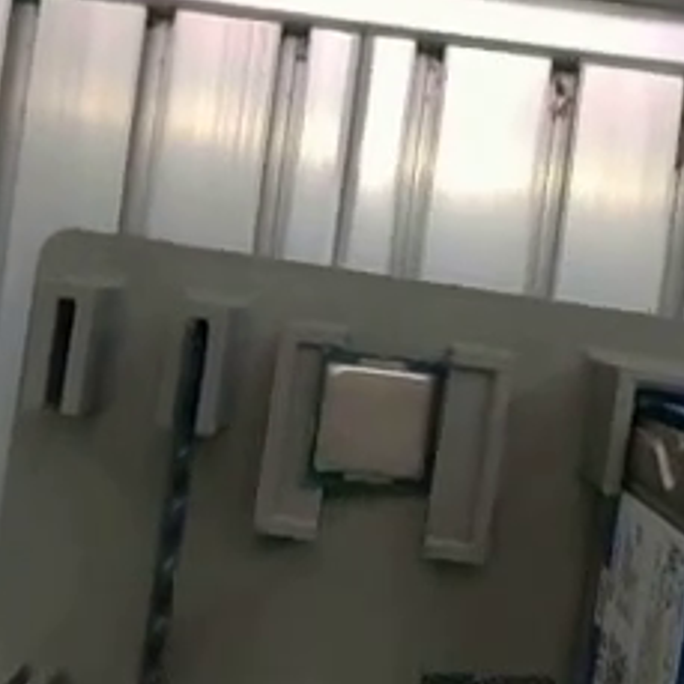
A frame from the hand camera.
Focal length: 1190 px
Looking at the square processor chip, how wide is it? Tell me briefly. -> About 3.0 centimeters across.
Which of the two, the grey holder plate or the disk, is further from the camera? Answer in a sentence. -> The grey holder plate is further.
